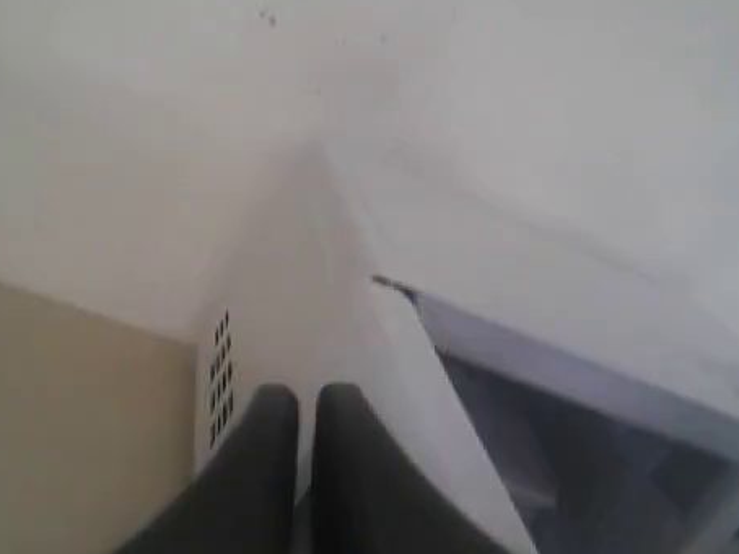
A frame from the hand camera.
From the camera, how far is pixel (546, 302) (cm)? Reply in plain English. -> I'd estimate 51.3cm.
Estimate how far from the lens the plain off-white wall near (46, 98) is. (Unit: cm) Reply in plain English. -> Around 59.5cm.
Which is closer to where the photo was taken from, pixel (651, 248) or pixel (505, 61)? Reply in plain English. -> Pixel (505, 61) is closest.
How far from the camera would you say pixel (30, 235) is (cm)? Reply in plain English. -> It's roughly 64.9cm from the lens.
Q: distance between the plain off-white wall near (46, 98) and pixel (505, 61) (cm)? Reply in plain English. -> The distance is about 35.6cm.
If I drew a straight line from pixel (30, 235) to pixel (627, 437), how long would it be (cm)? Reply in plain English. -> ~48.9cm
